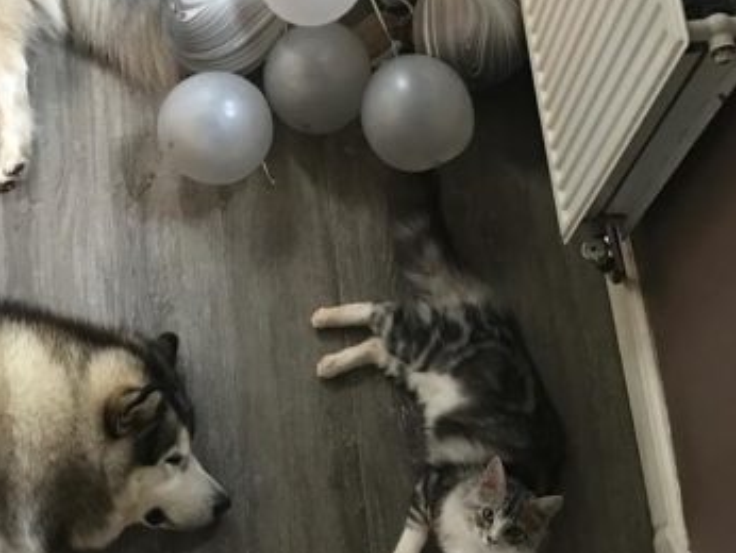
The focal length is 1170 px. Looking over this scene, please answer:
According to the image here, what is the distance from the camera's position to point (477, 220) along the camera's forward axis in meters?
2.46

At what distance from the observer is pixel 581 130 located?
82.9 inches

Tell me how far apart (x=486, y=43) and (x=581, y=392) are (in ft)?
2.35

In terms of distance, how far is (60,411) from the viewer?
6.53 ft

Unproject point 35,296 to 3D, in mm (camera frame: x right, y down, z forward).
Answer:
(-680, 41, 2336)

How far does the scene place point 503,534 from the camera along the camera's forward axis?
81.0 inches

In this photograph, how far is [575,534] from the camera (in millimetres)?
2227

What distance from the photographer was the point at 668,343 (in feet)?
7.15

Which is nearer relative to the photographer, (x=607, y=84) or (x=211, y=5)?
(x=607, y=84)

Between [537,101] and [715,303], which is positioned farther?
[537,101]

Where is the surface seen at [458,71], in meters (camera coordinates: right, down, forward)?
(0.18, -0.42, 2.41)

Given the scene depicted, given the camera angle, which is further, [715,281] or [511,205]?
[511,205]

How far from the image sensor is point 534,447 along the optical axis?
2.17 metres

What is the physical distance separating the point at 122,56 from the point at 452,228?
797mm

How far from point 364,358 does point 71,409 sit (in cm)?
59

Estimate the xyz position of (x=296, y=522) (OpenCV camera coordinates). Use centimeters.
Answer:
(-14, 47, 220)

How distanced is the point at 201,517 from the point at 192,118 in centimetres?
76

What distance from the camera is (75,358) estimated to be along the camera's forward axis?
203cm

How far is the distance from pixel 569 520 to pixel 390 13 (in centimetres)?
109

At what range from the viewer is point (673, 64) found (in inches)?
67.0

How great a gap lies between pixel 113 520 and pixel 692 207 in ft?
3.77
